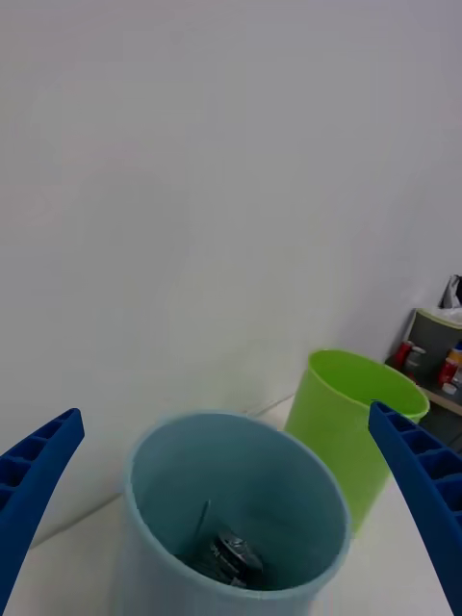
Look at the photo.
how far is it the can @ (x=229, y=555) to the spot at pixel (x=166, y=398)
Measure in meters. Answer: 0.198 metres
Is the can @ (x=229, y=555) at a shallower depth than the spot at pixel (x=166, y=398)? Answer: Yes
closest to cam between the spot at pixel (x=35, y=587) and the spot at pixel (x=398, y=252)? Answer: The spot at pixel (x=35, y=587)
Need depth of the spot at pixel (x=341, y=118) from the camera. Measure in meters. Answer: 0.554 metres
